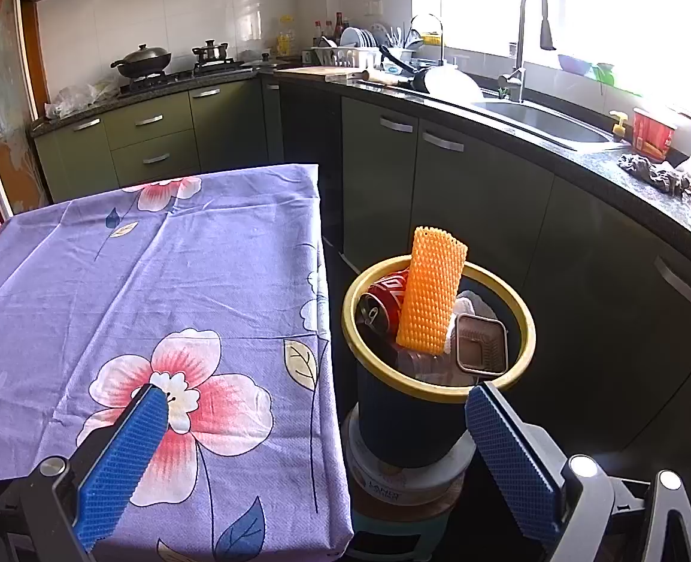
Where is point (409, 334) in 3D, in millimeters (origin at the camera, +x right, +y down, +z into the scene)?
(71, 58, 402)

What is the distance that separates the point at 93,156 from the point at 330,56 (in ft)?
4.260

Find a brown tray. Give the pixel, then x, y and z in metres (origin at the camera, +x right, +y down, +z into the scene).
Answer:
(480,344), at (0.156, 0.072, 0.402)

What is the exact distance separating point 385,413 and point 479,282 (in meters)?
0.215

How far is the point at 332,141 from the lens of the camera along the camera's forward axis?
1.303 metres

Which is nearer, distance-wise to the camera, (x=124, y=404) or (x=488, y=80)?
(x=124, y=404)

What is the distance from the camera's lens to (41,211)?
521 mm

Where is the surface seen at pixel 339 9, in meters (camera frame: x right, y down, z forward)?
(0.003, -1.593, 1.745)

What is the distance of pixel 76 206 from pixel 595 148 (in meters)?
1.048

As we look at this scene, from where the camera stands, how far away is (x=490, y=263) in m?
0.805

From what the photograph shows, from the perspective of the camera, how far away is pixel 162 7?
1607 mm

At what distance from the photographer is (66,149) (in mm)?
1403

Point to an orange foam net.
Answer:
(430, 291)

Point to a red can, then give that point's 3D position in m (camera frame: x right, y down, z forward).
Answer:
(384, 297), at (0.044, 0.019, 0.425)

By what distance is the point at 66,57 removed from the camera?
4.743 ft

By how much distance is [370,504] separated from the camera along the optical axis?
53.5 centimetres

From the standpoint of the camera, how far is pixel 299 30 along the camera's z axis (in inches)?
79.94

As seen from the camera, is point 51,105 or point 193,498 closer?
point 193,498

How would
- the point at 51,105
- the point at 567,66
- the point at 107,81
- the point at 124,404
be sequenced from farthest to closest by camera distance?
the point at 107,81
the point at 51,105
the point at 567,66
the point at 124,404

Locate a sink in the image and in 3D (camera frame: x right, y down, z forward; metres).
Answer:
[543, 123], at (0.588, -0.458, 0.901)

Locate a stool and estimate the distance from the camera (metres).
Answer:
(421, 528), 0.548 metres

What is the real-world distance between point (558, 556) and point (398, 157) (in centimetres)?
103.0
